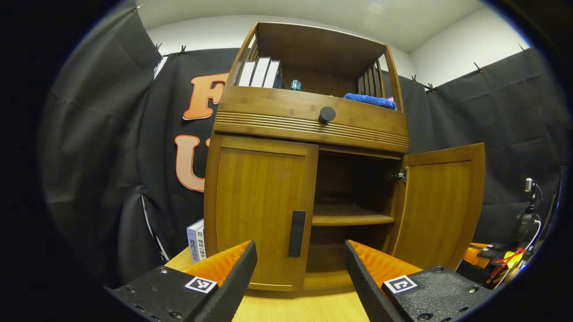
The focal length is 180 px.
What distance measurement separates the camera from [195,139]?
0.818m

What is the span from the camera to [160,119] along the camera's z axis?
79.3 cm

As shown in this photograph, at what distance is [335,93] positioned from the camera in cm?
85.5

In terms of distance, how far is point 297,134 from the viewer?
427mm

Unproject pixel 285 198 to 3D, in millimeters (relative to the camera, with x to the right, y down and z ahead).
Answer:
(-4, 104, 425)

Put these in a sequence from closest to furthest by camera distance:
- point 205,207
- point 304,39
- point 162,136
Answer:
point 205,207, point 304,39, point 162,136

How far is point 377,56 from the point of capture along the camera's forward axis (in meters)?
0.628

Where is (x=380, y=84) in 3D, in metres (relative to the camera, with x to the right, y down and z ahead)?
(0.384, -0.360, 0.595)

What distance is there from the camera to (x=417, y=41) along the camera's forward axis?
49.59 inches

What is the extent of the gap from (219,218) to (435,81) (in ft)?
7.174

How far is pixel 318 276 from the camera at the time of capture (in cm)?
50.1

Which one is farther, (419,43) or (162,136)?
(419,43)

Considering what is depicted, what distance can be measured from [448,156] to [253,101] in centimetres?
51.9

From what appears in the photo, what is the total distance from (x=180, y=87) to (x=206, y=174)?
0.796m

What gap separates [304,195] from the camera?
1.402 ft

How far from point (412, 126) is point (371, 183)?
0.620 metres

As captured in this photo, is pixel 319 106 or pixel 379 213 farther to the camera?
pixel 379 213

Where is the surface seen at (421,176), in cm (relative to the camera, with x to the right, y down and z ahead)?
(34.8, 5.0, 36.2)

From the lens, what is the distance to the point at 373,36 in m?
1.498

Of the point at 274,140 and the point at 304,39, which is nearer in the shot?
the point at 274,140

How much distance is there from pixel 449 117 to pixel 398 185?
93.3cm

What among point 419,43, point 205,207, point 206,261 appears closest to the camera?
point 206,261

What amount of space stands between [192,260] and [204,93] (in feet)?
2.992
